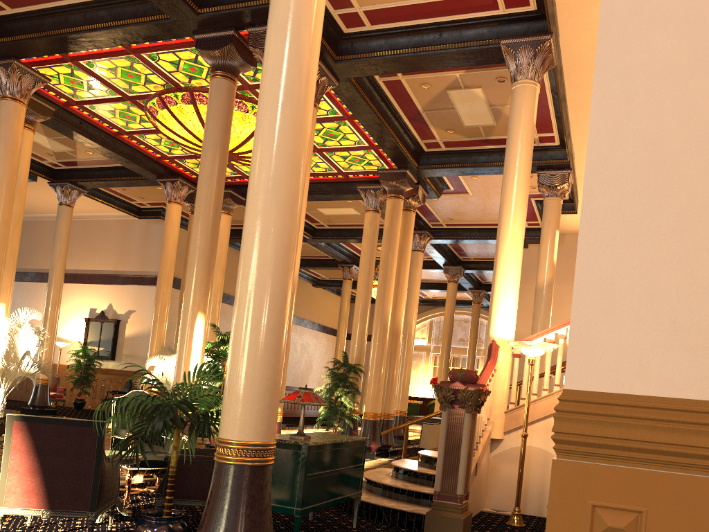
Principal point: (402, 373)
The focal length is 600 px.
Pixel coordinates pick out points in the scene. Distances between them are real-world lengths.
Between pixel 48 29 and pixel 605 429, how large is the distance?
10199 millimetres

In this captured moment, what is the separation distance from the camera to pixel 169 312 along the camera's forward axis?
61.1 ft

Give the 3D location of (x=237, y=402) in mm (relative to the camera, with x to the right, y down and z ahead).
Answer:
(-994, 175, 3656)

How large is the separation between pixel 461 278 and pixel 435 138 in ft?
36.8

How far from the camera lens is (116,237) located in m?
19.3

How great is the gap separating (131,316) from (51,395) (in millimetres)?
3218

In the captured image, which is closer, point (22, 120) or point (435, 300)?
point (22, 120)

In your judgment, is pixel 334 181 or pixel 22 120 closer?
pixel 22 120

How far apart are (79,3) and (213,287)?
23.3ft

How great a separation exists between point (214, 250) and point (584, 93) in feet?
20.3

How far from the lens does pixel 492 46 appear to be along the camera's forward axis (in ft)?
25.6

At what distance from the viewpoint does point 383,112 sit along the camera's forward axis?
10211 mm

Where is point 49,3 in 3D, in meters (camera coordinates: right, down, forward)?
(-4.91, -5.07, 8.26)

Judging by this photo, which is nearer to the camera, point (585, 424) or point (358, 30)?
point (585, 424)

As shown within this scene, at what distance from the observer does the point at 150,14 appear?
7.94 m

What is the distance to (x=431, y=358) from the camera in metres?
29.6

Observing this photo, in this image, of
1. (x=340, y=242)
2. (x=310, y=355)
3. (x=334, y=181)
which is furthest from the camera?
(x=310, y=355)

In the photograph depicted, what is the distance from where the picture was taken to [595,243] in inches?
68.8

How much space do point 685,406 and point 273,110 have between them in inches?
124

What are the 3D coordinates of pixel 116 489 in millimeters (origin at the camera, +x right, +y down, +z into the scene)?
(-2209, 904, 4689)

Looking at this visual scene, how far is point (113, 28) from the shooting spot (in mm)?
8186

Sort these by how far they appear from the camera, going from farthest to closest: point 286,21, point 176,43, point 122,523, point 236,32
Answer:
point 176,43 > point 236,32 > point 122,523 > point 286,21

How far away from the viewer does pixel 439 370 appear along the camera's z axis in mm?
20460
